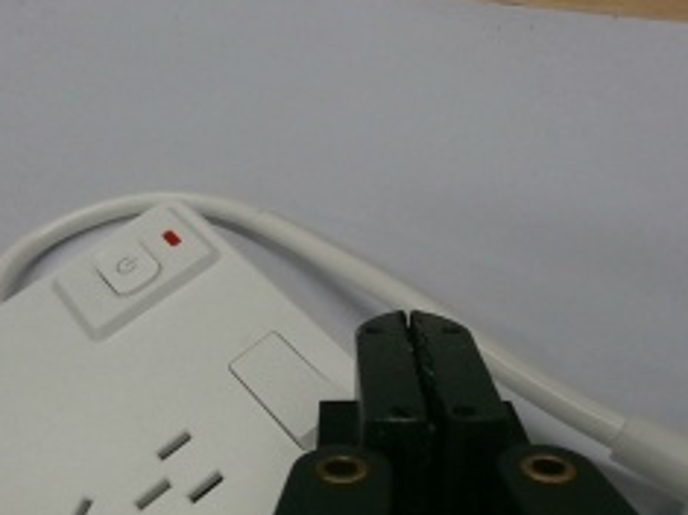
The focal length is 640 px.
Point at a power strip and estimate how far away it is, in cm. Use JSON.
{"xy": [118, 399], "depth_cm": 14.3}
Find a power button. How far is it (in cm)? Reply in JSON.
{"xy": [127, 267], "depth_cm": 16.4}
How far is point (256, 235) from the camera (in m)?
0.203
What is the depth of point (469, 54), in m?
0.247
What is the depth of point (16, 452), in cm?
13.9
